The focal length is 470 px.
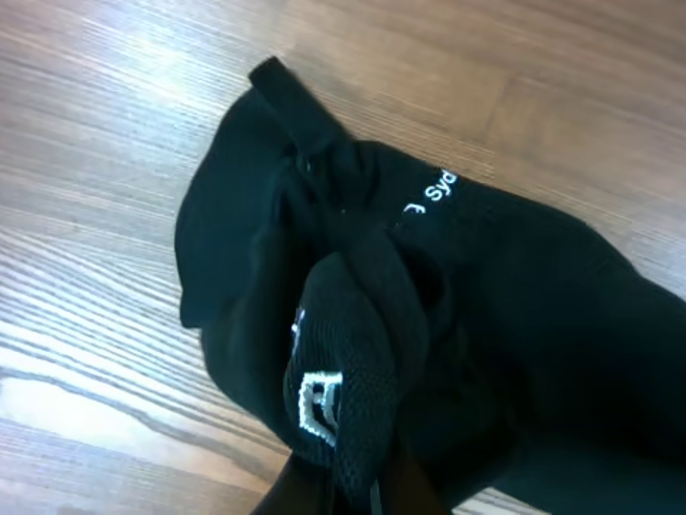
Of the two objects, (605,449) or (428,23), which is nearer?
(428,23)

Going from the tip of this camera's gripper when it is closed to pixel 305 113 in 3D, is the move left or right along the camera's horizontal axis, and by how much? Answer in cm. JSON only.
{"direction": "left", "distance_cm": 2.8}

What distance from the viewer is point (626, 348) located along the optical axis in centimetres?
34.7

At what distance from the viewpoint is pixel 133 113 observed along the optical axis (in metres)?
0.33

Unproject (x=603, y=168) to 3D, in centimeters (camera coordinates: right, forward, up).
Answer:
(19.2, 33.3, 6.6)

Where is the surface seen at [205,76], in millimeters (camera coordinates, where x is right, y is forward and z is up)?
(-95, 323, 125)

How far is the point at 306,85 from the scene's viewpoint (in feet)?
1.06

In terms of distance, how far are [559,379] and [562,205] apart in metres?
0.13

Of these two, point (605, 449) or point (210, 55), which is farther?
point (605, 449)

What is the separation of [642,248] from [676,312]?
0.189ft

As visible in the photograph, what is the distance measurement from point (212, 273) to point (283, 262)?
0.05m

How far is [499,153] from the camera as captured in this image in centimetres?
33.2

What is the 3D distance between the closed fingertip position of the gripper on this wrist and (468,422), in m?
0.27

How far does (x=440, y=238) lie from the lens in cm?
33.4

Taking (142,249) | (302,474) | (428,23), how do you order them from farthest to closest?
1. (142,249)
2. (428,23)
3. (302,474)

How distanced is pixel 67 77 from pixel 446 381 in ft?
1.12

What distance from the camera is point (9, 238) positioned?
34.4 centimetres

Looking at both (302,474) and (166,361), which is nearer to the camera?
(302,474)

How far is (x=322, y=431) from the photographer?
78mm

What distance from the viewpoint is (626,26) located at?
1.036ft

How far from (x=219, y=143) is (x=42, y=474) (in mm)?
304

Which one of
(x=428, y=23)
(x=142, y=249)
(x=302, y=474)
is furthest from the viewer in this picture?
(x=142, y=249)

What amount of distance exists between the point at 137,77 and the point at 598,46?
1.057 feet

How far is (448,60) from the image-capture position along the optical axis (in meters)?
0.32

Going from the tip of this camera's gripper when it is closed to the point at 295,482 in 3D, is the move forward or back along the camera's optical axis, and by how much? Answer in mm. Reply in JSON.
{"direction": "back", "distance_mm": 33}

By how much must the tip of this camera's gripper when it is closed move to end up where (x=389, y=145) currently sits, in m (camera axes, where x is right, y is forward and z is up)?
(0.031, 0.236, 0.114)

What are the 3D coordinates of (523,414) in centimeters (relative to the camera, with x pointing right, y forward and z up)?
(13.9, 34.9, -12.0)
